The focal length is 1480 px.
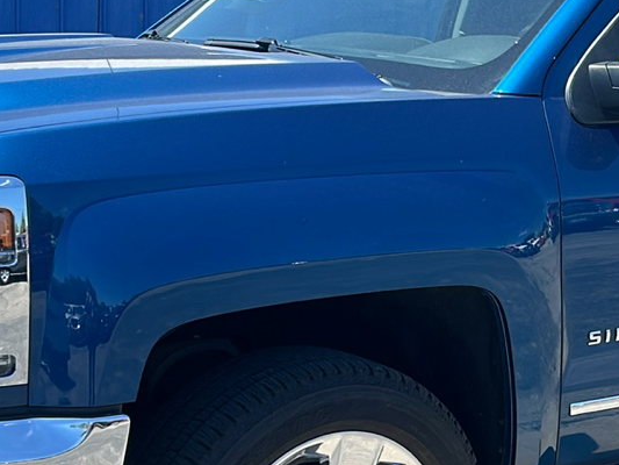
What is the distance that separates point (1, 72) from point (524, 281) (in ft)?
3.84

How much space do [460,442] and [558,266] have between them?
44 cm

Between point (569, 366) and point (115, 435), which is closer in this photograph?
point (115, 435)

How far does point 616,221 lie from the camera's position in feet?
10.9

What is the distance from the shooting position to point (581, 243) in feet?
10.8

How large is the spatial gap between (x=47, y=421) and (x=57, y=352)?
12cm

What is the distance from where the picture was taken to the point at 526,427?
10.8 ft

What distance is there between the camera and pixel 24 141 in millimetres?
2727

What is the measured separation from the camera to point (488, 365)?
3319 mm

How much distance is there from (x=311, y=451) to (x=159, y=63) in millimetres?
941

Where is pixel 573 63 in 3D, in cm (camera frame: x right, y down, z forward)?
(61, -39, 340)

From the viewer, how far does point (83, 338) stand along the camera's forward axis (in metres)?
2.71

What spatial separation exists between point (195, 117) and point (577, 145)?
0.91 m

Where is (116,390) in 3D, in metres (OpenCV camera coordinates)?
(-0.35, 0.29, 2.76)

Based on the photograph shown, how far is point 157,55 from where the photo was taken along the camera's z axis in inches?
142

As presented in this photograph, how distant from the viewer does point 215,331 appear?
319 cm

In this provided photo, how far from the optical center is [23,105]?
9.61 ft

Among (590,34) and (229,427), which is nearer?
(229,427)

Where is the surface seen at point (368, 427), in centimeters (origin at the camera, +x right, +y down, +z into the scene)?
(12, 40, 303)

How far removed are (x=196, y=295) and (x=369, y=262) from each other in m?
0.38
